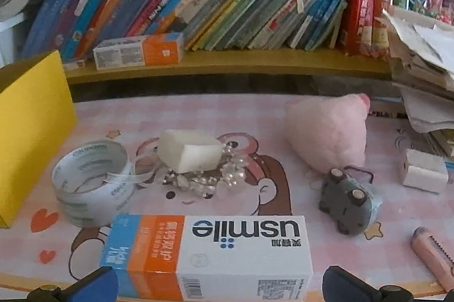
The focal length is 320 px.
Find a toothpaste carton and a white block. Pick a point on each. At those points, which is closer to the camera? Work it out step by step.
Toothpaste carton: pixel (190, 258), depth: about 20.9 cm
White block: pixel (422, 170), depth: about 28.5 cm
Depths: 20.9 < 28.5
Answer: toothpaste carton
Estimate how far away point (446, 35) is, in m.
0.358
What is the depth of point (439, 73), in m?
0.272
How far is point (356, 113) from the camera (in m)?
0.278
